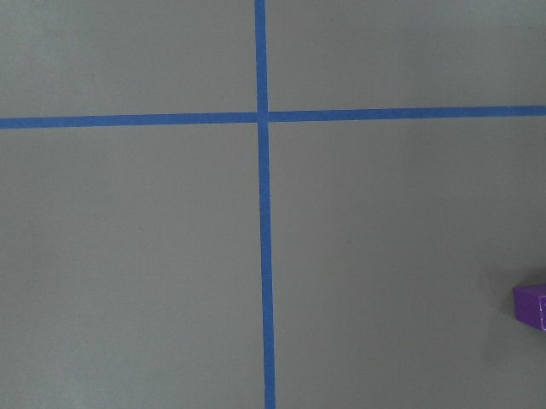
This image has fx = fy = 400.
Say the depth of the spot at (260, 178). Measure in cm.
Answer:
37.0
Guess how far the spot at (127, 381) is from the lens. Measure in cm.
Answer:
37.0
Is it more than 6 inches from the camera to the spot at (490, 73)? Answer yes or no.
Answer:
Yes
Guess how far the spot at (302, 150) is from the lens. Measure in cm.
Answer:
37.1
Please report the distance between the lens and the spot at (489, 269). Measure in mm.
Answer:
372
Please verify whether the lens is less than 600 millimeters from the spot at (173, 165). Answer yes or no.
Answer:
Yes
